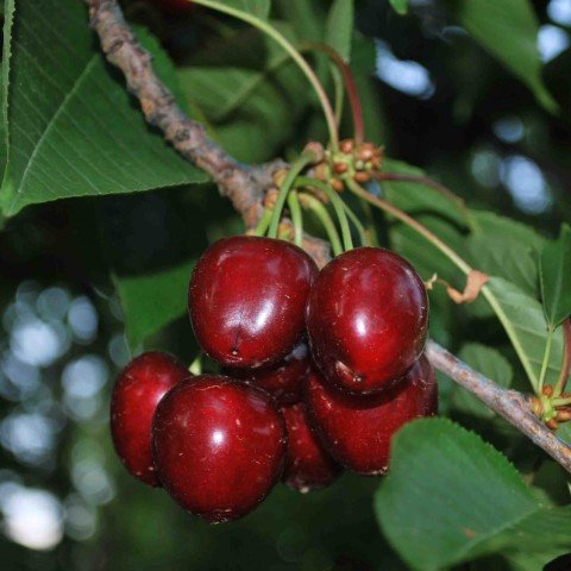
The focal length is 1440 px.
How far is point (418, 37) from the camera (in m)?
0.421
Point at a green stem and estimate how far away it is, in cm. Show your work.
Position in the image: (459, 265)
Endpoints: (347, 177), (540, 394)
Size in the image = √((540 - 347)² + (394 - 177)²) = 290 px
True size ≈ 5.5 cm
Depth = focal length × true size / size in the image = 1440 × 5.5 / 290 = 27.3 cm
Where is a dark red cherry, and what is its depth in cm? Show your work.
Position in the image: (366, 319)
Endpoints: (357, 393), (376, 248)
Size in the image = √((376 - 357)² + (393 - 248)²) = 146 px
True size ≈ 2.3 cm
Depth = focal length × true size / size in the image = 1440 × 2.3 / 146 = 22.7 cm
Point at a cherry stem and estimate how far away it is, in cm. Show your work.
Position in the image: (347, 86)
Endpoints: (320, 42), (364, 138)
Size in the image = √((364 - 320)² + (138 - 42)²) = 106 px
True size ≈ 2.2 cm
Depth = focal length × true size / size in the image = 1440 × 2.2 / 106 = 29.9 cm
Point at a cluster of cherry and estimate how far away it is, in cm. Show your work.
Position in the image: (280, 377)
Endpoints: (127, 468), (422, 289)
Size in the image = √((422 - 127)² + (468 - 289)²) = 345 px
True size ≈ 5.6 cm
Depth = focal length × true size / size in the image = 1440 × 5.6 / 345 = 23.4 cm
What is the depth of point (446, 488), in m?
0.203
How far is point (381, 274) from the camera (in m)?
0.231
